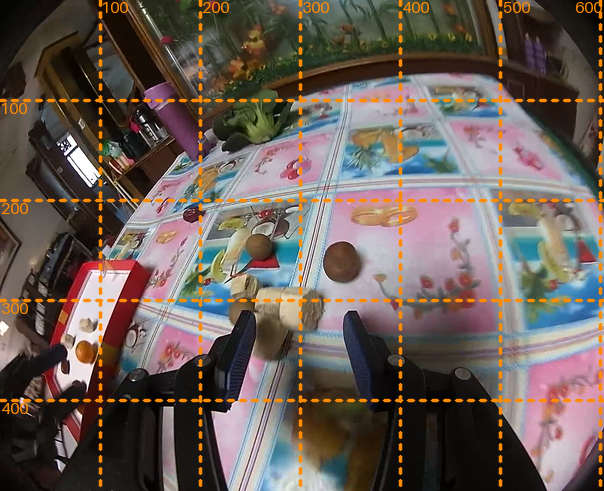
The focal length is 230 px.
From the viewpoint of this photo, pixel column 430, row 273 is 0.132 m away.
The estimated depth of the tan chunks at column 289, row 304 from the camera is 0.130 m.
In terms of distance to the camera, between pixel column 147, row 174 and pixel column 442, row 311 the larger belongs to pixel column 147, row 174.
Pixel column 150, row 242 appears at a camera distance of 0.312 m.
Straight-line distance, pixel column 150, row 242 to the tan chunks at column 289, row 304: 0.296 m.
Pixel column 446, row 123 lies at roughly 0.225 m from the camera.
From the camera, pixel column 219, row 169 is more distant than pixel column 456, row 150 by 0.174 m.
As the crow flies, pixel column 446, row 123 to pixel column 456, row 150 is 0.074 m.
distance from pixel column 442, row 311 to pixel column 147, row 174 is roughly 1.907 m
